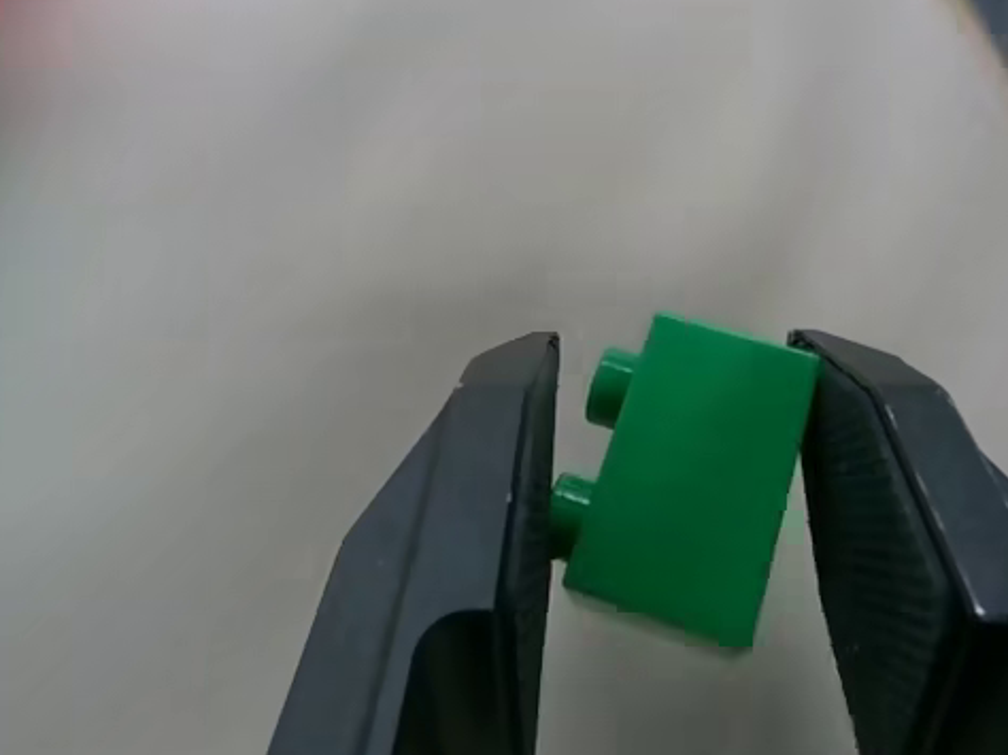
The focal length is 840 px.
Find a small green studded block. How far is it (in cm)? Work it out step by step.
Position in the image: (670, 539)
Edge pixels: (641, 614), (713, 327)
Span in pixels = √((713 - 641)² + (614 - 327)²) = 296 px
Actual span ≈ 2.9 cm
Distance = focal length · actual span / span in pixels = 840 · 2.9 / 296 = 8.2 cm
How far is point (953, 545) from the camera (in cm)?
6.1
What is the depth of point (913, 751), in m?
0.07
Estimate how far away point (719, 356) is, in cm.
8.7
